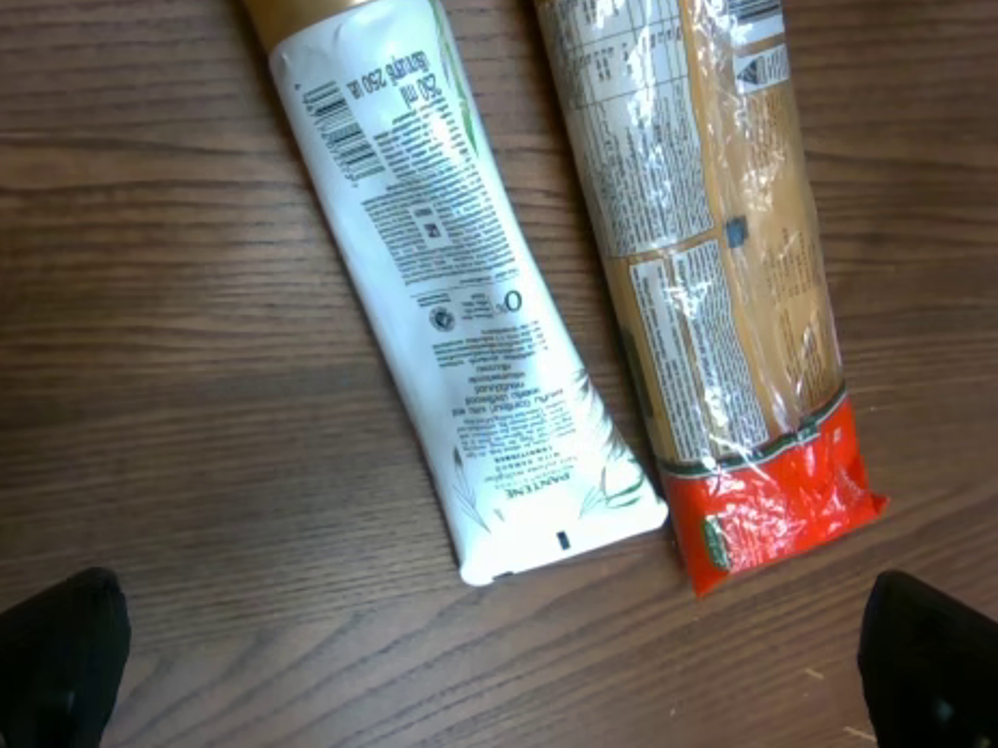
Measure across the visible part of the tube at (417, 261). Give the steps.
Real size ≈ 5.2 cm
Edge pixels: (356, 285), (515, 225)
Size in the image = √((515 - 356)² + (285 - 225)²) = 170 px
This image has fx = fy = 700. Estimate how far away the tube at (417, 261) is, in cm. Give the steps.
Distance = focal length · real size / size in the image = 700 · 5.2 / 170 = 21.4 cm
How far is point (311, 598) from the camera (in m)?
0.244
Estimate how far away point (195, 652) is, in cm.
23.4
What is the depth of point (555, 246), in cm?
24.7
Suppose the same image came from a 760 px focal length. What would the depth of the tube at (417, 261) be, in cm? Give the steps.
Distance = focal length · real size / size in the image = 760 · 5.2 / 170 = 23.2 cm
